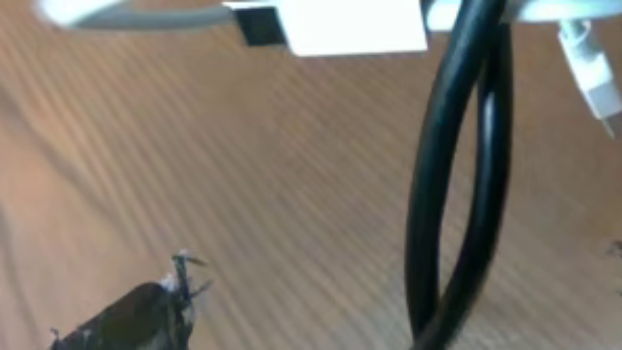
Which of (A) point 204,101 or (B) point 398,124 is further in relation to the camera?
(A) point 204,101

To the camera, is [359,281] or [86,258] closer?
[359,281]

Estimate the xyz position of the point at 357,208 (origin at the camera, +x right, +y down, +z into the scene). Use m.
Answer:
(0.017, 0.011, 0.242)

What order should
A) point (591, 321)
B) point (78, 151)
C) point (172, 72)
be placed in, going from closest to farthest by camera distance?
point (591, 321) < point (172, 72) < point (78, 151)

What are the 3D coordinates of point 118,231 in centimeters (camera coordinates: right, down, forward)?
(-8.3, 2.4, 31.5)

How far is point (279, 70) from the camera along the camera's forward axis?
27.8 centimetres

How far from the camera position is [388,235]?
233 millimetres

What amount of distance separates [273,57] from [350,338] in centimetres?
11.7

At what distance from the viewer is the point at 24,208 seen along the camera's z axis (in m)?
0.360

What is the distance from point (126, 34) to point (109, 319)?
0.911ft

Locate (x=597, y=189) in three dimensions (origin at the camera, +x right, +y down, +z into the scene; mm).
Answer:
(84, 5, 193)

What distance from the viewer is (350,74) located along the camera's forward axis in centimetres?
25.6

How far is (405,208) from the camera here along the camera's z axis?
23.1 centimetres

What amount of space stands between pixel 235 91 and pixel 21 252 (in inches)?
5.63

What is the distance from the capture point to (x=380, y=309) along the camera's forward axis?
22.9cm

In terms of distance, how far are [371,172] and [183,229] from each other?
9.1cm

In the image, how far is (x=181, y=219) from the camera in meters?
0.293

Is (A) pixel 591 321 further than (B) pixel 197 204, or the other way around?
(B) pixel 197 204

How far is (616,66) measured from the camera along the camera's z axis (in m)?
0.195

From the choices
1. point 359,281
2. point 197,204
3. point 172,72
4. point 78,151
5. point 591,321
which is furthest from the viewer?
point 78,151

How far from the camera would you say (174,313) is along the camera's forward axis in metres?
0.096

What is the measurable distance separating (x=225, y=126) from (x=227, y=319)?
77 millimetres

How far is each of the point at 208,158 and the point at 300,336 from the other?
0.283ft
